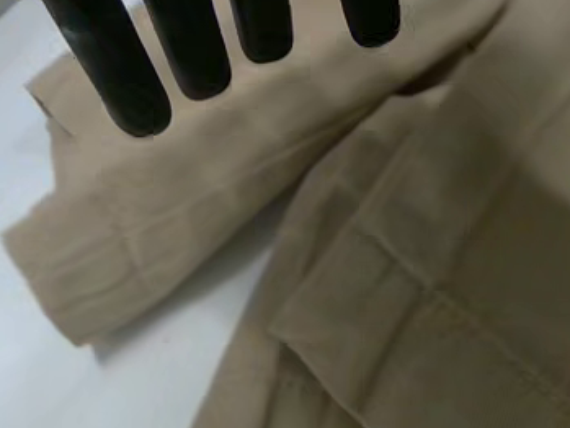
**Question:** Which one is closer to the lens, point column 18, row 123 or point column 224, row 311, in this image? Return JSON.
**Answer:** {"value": "point column 224, row 311"}

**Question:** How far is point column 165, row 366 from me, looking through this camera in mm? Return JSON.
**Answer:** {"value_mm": 221}

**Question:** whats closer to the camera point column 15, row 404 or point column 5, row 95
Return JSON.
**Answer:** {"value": "point column 15, row 404"}

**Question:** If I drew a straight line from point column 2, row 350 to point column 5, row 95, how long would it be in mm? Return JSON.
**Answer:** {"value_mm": 286}

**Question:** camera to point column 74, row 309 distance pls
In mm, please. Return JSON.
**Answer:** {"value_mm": 255}

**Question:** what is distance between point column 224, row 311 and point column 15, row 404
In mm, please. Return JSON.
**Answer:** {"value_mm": 95}

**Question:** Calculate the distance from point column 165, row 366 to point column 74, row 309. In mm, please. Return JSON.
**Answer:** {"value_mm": 54}

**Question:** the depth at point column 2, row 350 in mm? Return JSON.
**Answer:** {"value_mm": 285}

